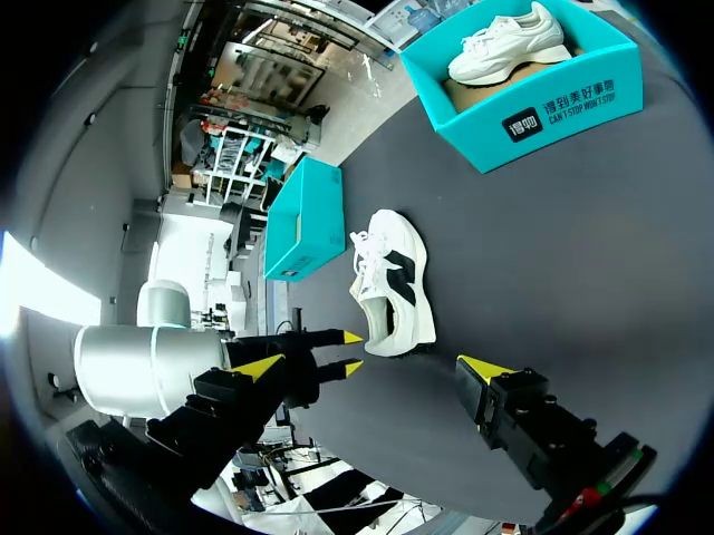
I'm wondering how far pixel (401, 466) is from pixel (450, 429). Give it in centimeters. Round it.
19cm

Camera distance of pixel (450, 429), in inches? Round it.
13in

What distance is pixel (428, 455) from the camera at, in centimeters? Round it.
36cm

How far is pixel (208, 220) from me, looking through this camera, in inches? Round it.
149in

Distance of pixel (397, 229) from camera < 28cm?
No

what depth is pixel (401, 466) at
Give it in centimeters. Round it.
41cm

